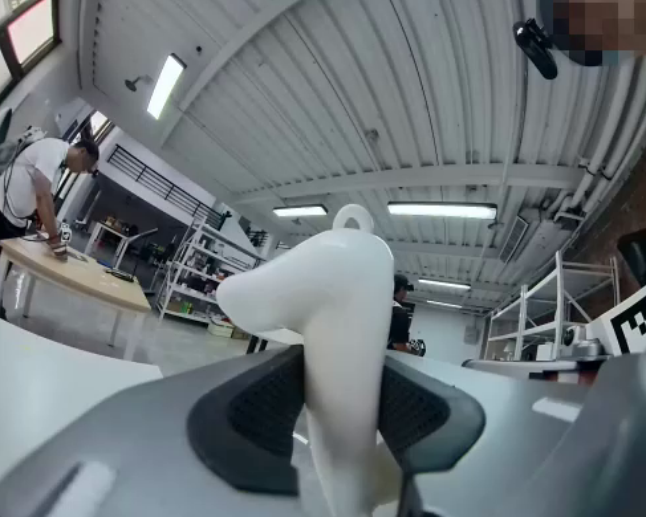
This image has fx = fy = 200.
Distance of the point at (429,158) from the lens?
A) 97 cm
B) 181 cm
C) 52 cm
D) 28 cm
B
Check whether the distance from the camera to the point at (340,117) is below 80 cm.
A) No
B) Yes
A
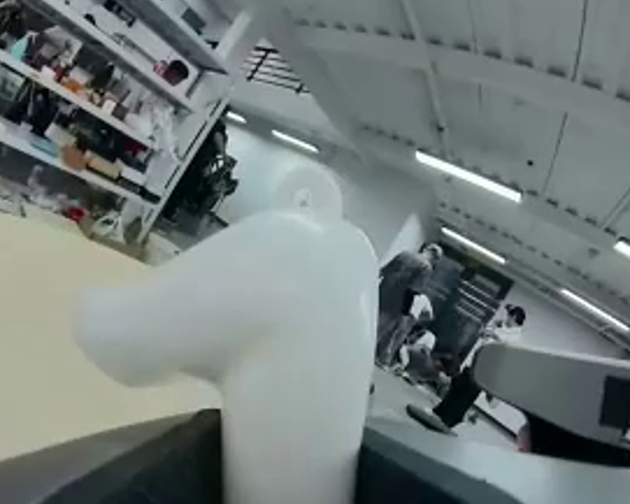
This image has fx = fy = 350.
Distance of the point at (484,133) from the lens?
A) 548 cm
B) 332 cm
B
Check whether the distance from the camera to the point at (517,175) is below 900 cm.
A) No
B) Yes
B
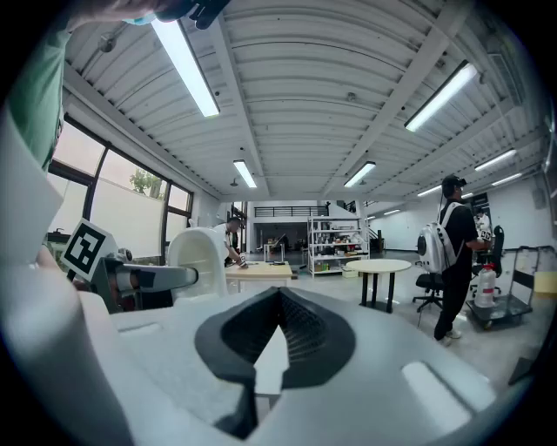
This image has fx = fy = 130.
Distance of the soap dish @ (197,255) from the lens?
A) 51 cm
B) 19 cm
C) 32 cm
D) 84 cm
B
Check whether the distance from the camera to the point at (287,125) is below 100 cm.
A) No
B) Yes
A
